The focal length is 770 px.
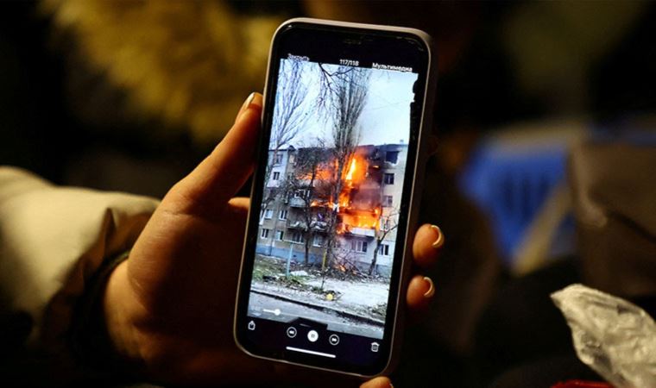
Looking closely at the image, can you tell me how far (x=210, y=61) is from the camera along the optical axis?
84 centimetres

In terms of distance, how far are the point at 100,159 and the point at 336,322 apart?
0.54m

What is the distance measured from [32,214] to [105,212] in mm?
67

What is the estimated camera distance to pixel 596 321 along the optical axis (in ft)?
1.74

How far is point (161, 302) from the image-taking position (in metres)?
0.54

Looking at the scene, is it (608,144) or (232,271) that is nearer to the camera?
(232,271)

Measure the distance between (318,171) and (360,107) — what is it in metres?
0.05

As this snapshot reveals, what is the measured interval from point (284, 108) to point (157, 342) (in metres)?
0.20

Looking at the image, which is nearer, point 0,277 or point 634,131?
point 0,277

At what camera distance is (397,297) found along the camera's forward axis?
1.54 feet

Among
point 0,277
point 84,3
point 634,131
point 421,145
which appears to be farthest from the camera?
point 634,131

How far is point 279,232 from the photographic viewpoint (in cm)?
49

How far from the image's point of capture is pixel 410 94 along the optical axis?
47 cm

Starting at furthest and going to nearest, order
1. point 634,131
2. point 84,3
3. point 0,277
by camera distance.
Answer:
point 634,131 > point 84,3 > point 0,277

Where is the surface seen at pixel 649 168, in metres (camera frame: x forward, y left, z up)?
(0.63, -0.27, 0.02)

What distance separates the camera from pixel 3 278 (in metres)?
0.56

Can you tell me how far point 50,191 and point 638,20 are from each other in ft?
3.49

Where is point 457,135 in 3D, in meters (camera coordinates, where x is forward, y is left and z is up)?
(1.10, -0.19, 0.08)

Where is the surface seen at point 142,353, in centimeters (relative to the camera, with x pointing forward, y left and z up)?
(56, 13, -12)

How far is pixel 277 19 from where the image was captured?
0.76 m

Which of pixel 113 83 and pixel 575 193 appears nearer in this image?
pixel 575 193

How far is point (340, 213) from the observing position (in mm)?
475

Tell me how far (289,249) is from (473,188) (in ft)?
2.50
